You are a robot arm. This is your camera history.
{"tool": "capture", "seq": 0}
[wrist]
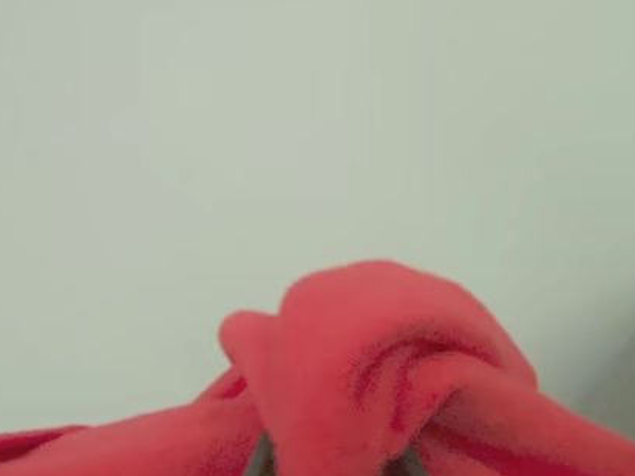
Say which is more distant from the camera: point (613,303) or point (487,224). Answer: point (613,303)
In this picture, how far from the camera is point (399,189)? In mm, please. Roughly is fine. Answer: 551
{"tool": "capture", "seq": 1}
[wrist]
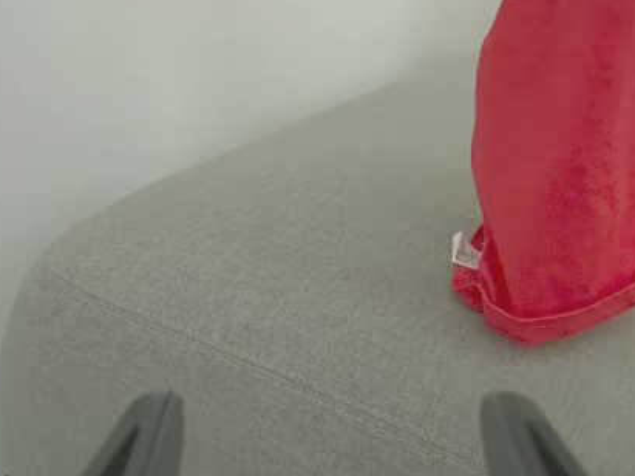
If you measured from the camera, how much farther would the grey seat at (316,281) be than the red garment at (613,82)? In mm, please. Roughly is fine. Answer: 104
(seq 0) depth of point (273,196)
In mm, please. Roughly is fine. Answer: 506
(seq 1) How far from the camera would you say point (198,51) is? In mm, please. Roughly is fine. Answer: 722
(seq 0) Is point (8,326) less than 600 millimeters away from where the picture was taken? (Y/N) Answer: Y
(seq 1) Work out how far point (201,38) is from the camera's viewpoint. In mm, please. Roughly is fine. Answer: 720
